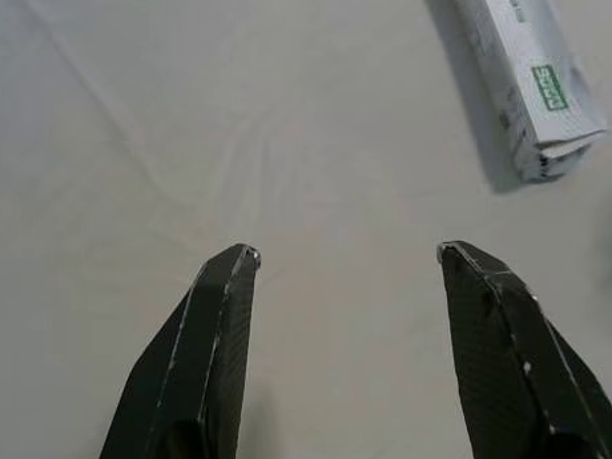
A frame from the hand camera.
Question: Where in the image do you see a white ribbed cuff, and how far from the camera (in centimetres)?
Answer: Not found

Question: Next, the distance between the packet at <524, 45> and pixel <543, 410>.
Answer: 22.2 cm

